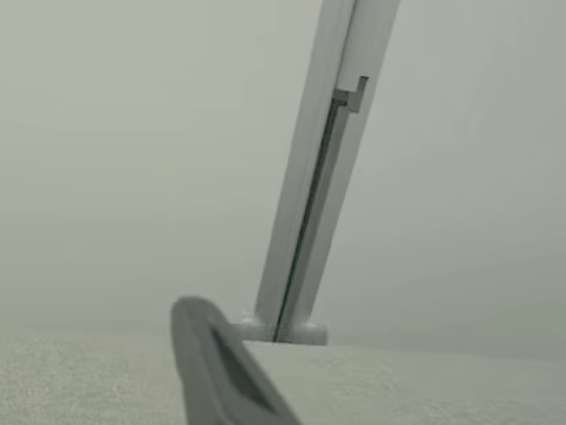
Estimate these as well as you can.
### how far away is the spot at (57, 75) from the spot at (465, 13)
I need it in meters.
0.384 m.

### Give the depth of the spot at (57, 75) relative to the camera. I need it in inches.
24.8 in.

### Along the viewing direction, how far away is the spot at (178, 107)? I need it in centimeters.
67.7 cm.

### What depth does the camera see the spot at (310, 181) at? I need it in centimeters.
75.1 cm.

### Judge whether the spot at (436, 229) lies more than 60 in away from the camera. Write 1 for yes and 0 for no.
0

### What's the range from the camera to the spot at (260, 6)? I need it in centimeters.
67.0 cm.

